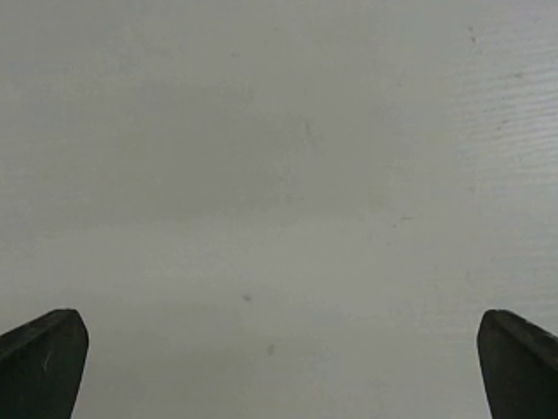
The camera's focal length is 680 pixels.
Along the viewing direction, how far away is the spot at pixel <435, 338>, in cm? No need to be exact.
28 cm
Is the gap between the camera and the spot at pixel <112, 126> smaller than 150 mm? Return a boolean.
False
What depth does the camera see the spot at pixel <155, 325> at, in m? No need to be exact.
0.30 m
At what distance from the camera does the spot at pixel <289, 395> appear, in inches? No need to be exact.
11 in
